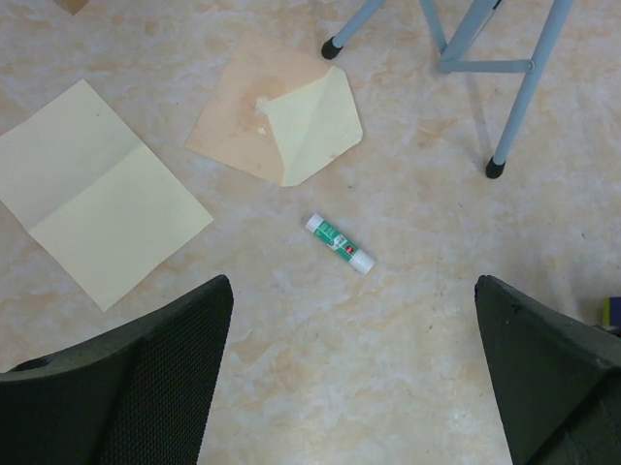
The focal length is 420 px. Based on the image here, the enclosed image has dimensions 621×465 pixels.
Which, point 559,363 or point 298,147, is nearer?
point 559,363

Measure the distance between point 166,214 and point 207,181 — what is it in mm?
54

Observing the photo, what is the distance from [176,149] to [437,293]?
0.323m

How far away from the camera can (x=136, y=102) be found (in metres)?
0.475

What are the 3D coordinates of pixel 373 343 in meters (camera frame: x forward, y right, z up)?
(0.437, 0.066, -0.117)

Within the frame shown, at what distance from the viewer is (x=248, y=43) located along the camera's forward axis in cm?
49.5

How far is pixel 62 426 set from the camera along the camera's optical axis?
0.067 metres

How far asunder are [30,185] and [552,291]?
57.2cm

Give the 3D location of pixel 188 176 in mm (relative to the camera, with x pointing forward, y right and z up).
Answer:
(463, -129, 59)

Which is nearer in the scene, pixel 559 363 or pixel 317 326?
pixel 559 363

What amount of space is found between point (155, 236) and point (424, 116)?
329 mm

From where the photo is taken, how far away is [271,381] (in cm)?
42.6

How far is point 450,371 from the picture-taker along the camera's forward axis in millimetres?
434

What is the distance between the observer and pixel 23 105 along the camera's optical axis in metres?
0.469

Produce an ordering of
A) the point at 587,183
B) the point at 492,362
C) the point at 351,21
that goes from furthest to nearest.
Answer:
1. the point at 587,183
2. the point at 351,21
3. the point at 492,362

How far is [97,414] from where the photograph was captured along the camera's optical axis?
75mm

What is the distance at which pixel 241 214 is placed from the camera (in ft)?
1.499
